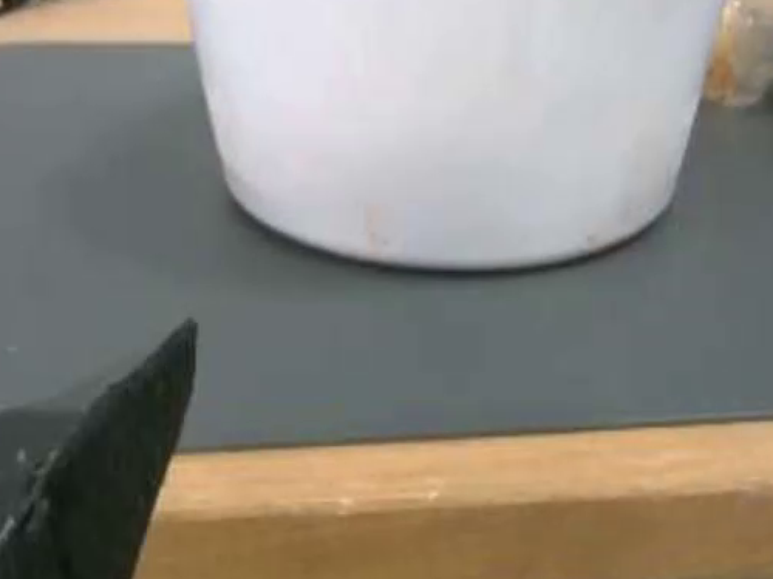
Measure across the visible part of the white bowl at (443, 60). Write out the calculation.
Physical span ≈ 17.6 cm
Edge pixels: (198, 55), (704, 67)
Apparent span = sqrt((704 - 198)^2 + (67 - 55)^2) = 506 px
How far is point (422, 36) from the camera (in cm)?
21.3
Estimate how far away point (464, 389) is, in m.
0.206
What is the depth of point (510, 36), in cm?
21.4
